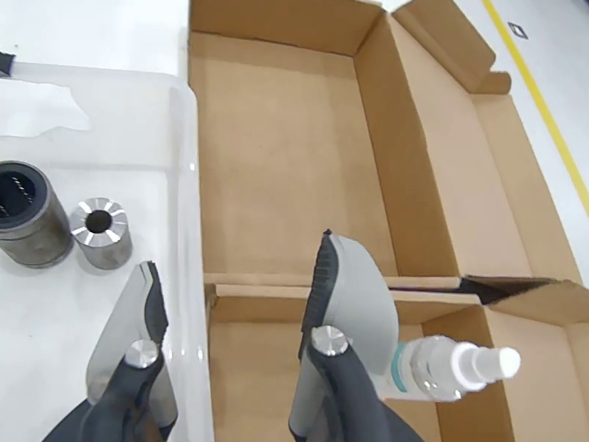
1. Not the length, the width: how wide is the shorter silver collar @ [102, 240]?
37 millimetres
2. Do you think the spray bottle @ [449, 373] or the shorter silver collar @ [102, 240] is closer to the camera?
The spray bottle
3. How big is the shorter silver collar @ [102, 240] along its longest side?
57 millimetres
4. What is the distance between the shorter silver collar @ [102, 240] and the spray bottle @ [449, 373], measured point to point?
236 millimetres
